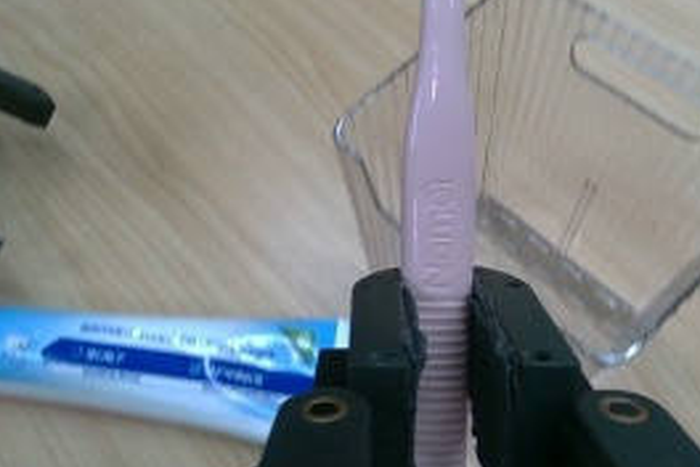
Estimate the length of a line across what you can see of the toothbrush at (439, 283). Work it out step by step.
Actual size ≈ 1.1 cm
Opposite edges: (403, 283), (469, 284)
Size in the image = √((469 - 403)² + (284 - 283)²) = 66 px
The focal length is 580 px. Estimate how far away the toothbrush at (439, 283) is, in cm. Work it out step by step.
Depth = focal length · actual size / size in the image = 580 · 1.1 / 66 = 9.7 cm
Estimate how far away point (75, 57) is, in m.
0.36
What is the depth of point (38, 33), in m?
0.37
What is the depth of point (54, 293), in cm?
28.2
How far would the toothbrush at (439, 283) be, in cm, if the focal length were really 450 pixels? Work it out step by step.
Depth = focal length · actual size / size in the image = 450 · 1.1 / 66 = 7.5 cm
